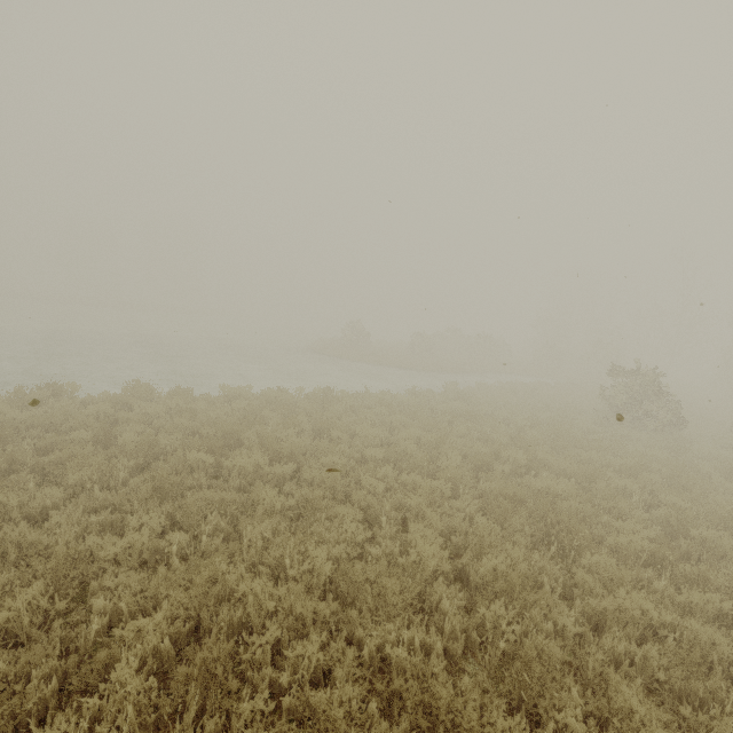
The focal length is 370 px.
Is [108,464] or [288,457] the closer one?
[108,464]

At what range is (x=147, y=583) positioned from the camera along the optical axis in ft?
14.1

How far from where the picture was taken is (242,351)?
86.3ft

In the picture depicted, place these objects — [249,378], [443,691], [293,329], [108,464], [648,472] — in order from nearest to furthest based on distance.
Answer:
[443,691] < [108,464] < [648,472] < [249,378] < [293,329]

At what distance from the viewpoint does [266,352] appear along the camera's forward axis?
89.0 feet

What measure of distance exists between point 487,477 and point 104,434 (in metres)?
8.67

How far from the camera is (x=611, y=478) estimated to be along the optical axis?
9430 mm

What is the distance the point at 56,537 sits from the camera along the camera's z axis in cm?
491

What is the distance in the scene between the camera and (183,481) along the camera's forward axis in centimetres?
695

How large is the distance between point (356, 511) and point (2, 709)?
14.1 feet

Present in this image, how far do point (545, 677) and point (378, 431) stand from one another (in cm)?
721

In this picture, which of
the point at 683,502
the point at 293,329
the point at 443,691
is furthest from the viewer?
the point at 293,329

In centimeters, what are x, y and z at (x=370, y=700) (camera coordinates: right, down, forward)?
(4, 312, 343)

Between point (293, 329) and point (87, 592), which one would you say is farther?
point (293, 329)

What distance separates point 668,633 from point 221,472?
7.64 metres

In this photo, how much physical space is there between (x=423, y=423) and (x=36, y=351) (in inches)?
769

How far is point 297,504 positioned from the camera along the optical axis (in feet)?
22.1

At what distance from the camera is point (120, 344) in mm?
22938

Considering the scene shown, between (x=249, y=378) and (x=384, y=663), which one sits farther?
(x=249, y=378)

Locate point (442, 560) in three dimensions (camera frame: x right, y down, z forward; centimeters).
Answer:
(109, 277, 522)
